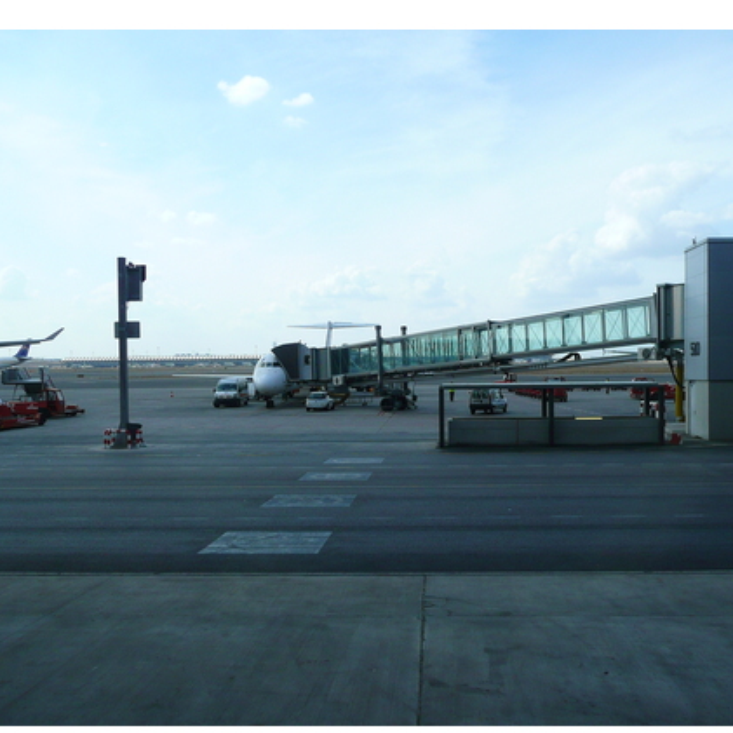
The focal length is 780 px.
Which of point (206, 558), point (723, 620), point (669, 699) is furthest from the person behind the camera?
point (206, 558)

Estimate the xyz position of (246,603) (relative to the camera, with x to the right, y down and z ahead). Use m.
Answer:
(-1.48, 2.93, 9.67)

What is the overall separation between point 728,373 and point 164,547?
22.8 metres

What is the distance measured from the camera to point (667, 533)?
13.2 metres

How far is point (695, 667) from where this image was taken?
726 cm

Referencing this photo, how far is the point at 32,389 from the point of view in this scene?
1714 inches

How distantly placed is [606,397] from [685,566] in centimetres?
5868

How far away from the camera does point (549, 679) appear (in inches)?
280

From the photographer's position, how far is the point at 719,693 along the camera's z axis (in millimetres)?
6667

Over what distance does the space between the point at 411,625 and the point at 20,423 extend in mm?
34550

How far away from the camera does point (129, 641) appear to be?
27.4 ft

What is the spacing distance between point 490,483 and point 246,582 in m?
9.83

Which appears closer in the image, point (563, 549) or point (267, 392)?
point (563, 549)

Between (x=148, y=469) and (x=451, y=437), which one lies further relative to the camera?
(x=451, y=437)

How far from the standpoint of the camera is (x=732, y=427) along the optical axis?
28.1 meters

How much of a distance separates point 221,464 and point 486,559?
13153 millimetres

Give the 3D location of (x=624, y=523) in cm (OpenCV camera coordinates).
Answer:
(477, 290, 1414)

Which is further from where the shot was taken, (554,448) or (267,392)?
(267,392)

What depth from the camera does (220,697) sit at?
685 centimetres

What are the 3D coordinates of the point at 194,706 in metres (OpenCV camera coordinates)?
(-1.47, 2.90, 6.68)

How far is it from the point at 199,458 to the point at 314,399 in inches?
1036

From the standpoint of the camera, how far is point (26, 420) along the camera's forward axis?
39322 mm

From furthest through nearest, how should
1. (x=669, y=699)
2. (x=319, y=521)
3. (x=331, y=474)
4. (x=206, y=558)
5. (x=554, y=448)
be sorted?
(x=554, y=448) > (x=331, y=474) > (x=319, y=521) > (x=206, y=558) > (x=669, y=699)
